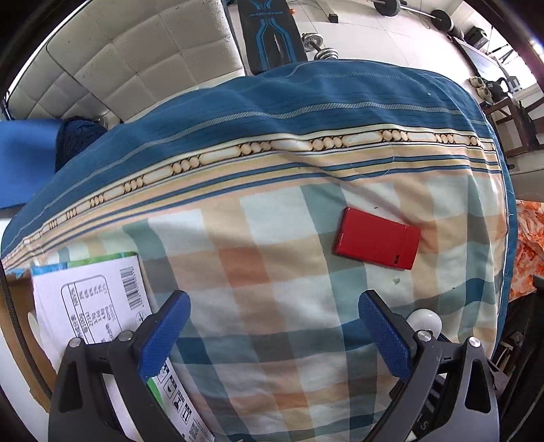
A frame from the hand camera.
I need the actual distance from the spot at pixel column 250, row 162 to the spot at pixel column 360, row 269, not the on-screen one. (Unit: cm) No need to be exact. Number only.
11
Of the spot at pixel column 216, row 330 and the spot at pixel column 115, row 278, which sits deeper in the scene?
spot at pixel column 216, row 330
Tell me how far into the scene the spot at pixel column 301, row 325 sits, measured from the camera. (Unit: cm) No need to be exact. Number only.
15
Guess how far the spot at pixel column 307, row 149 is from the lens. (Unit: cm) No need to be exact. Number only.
13
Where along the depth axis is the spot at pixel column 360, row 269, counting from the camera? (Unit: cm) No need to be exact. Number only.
14
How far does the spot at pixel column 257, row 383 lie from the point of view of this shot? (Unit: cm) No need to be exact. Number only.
15
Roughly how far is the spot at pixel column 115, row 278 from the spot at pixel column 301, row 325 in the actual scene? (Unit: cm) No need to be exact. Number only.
14
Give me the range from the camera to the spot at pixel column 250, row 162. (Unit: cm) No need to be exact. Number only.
14
